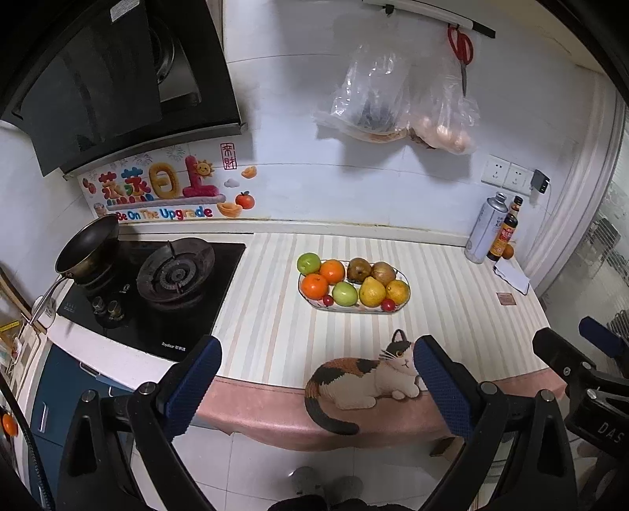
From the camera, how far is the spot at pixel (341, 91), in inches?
About 14.4 in.
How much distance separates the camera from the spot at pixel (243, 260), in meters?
It's roughly 0.675 m from the lens.
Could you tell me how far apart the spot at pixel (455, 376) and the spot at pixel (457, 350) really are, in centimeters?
~50.9 cm
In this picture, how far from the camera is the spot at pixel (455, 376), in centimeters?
Around 7.6 cm.
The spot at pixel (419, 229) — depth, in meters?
Estimated at 0.723 m.
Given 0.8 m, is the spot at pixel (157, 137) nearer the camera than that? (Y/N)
Y.
